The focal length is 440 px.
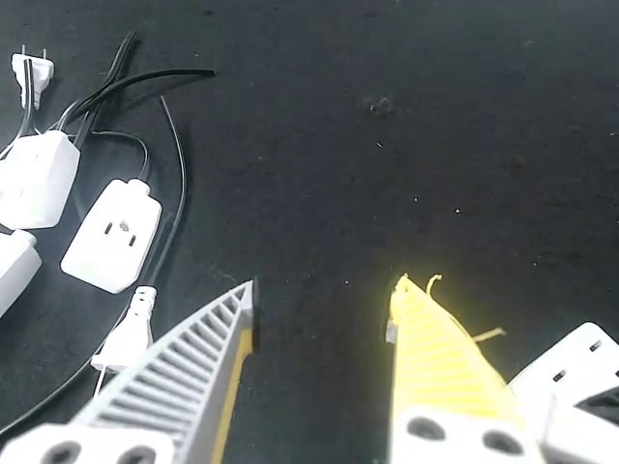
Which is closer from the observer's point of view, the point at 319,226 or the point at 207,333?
the point at 207,333

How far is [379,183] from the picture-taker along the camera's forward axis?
0.850ft

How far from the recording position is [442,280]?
22.0 centimetres

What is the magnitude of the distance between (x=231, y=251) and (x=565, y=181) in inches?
7.80

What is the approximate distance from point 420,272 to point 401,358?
0.134 metres

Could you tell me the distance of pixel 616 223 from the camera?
24.1 centimetres

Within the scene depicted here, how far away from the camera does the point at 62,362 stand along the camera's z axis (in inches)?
7.61

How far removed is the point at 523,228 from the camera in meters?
0.239

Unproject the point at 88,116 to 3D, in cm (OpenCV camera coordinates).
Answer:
(-13.4, -7.0, 28.3)

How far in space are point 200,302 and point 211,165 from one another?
91mm

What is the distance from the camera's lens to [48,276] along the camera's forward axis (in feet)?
0.715

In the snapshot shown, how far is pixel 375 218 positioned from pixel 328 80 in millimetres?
128

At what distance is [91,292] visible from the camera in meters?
0.213

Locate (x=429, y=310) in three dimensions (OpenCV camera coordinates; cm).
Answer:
(3.3, 2.1, 10.9)

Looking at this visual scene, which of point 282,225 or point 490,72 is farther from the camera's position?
point 490,72

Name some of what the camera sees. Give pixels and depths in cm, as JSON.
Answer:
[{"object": "white outlet block", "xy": [110, 236], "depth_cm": 20.2}]

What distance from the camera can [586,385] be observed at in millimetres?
172

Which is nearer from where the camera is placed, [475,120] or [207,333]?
[207,333]
